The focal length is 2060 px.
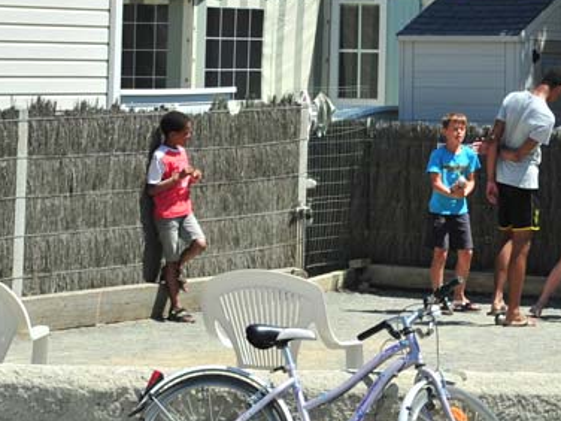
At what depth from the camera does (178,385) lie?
8.34m

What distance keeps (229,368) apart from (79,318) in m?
6.72

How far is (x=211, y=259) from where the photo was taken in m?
16.4

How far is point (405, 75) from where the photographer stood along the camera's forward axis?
77.3ft

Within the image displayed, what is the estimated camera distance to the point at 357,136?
18055 mm

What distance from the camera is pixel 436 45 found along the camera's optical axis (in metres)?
23.3

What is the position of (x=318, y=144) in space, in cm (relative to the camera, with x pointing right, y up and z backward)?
(32, 57, -1762)

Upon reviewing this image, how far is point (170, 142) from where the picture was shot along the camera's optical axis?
15368 millimetres

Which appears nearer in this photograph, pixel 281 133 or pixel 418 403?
pixel 418 403

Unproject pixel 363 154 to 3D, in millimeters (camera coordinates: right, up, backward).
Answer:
(725, 491, -18099)

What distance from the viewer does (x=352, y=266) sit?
58.8 feet

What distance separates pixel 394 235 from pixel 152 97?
13.8 feet

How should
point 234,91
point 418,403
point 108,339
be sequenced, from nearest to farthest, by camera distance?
point 418,403 → point 108,339 → point 234,91

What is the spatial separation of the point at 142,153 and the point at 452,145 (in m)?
2.36

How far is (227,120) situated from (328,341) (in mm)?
6816

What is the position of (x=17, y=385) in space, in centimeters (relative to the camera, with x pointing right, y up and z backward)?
(-107, -72, -859)

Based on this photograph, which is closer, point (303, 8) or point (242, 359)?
point (242, 359)

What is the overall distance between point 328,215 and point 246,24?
7.53 metres

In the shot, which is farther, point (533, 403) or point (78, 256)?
point (78, 256)

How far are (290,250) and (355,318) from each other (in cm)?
163

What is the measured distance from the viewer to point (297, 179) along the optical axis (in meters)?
17.4

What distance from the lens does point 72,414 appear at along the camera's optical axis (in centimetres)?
855

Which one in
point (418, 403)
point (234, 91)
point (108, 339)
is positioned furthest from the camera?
point (234, 91)
